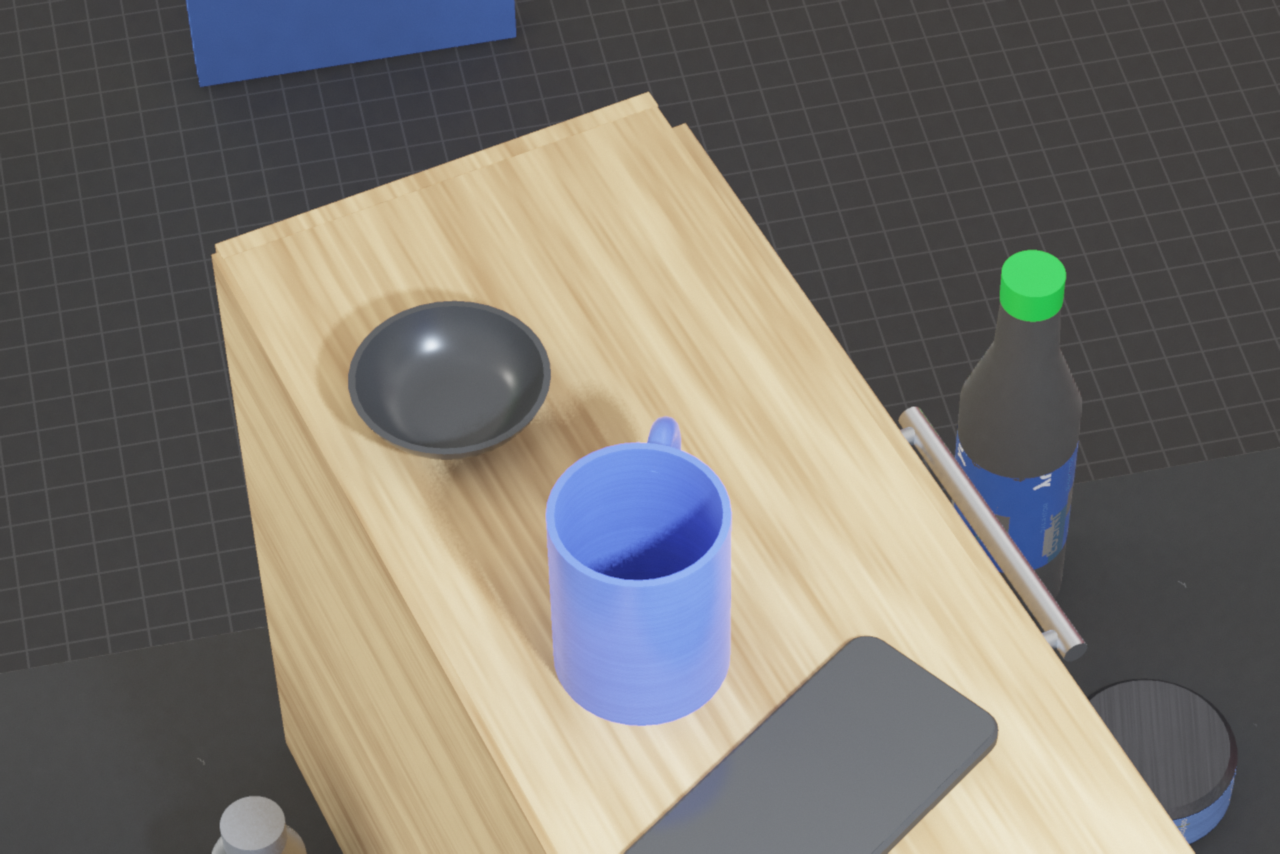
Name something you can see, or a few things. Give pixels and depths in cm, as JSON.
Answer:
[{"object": "mug", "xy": [642, 624], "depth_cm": 135.7}, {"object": "bowl", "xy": [449, 379], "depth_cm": 151.6}]

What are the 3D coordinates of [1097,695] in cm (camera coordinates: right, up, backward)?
(22.6, -13.3, -181.2)

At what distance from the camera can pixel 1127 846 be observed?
4.485 ft

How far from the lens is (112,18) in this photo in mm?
3552

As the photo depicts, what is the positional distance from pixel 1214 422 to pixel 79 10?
1.177 metres

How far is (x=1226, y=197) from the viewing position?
3.375 meters

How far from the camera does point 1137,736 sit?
179.5 centimetres

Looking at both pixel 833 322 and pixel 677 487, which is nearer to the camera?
pixel 677 487

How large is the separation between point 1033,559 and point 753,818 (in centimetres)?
51.3

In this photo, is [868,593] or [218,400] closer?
[868,593]

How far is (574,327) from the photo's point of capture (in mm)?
1539

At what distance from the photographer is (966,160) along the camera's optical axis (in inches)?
134.29

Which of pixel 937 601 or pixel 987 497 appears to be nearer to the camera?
pixel 937 601

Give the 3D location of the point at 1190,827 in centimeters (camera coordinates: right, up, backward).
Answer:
(26.7, -19.4, -177.9)

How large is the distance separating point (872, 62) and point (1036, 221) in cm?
25.4

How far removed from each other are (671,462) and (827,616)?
10.2 cm

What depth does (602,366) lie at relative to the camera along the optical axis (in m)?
1.525

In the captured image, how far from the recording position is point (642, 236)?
157.2 cm
